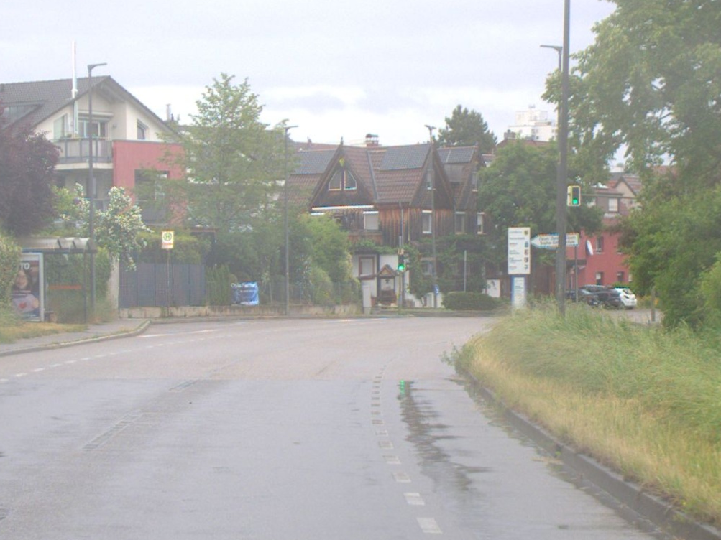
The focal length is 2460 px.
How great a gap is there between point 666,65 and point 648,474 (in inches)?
1353

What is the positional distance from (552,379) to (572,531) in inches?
619

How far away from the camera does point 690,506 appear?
1561 cm

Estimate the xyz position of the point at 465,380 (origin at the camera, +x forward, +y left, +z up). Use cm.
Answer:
(3917, -166, -175)

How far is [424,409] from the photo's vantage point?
29806 mm

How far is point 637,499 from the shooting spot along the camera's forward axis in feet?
57.4

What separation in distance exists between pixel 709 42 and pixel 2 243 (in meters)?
21.9

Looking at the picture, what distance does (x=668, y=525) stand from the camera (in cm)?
1618

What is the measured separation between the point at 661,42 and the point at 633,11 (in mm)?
2395

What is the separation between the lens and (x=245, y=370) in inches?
1656

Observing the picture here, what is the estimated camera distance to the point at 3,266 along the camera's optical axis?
67378mm

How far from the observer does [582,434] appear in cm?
2220

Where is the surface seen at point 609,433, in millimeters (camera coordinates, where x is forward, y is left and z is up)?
(21052, -2119, -1383)

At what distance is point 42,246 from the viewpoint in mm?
71246

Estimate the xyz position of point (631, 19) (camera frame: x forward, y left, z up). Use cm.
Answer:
(5292, -577, 531)

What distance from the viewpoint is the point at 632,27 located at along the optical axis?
53.7 meters

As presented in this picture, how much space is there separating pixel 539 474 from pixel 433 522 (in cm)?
420
